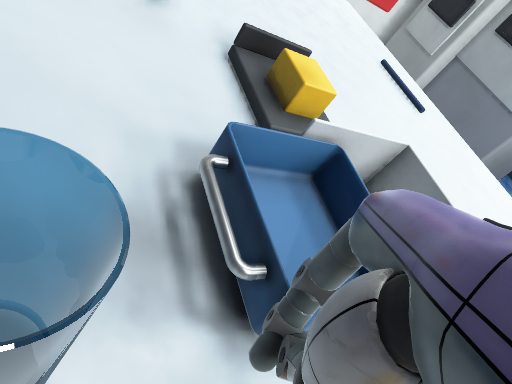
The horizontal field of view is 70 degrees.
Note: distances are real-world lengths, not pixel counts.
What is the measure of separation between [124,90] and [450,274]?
334 mm

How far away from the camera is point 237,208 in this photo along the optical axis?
0.259m

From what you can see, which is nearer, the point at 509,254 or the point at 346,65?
the point at 509,254

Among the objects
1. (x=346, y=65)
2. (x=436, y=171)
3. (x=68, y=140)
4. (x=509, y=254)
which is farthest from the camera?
(x=346, y=65)

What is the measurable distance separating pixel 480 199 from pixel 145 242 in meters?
0.634

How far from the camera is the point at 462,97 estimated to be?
3.114m

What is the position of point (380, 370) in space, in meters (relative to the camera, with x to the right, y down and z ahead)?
(0.028, 0.041, 0.083)

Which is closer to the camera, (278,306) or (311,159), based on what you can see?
(278,306)

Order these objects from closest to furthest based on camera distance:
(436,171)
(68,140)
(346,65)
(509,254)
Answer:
(509,254)
(68,140)
(436,171)
(346,65)

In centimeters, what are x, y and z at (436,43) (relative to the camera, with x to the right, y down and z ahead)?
(157.0, -129.1, 316.6)

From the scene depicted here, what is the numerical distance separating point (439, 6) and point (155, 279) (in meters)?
3.723

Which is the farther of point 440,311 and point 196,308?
point 196,308

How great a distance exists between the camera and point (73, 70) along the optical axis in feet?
1.057

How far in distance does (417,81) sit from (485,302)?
12.143 feet

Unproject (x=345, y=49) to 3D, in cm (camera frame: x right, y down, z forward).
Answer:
(20.1, -32.0, 81.8)

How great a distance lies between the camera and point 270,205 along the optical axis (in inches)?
12.69

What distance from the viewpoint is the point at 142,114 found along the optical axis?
0.333 m

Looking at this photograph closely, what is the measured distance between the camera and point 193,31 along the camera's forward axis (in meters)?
0.488

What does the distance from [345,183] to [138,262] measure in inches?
8.06

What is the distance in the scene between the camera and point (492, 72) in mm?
2922

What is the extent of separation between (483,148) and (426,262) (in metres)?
3.410

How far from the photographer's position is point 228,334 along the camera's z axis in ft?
0.793

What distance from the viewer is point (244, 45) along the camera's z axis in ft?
1.596
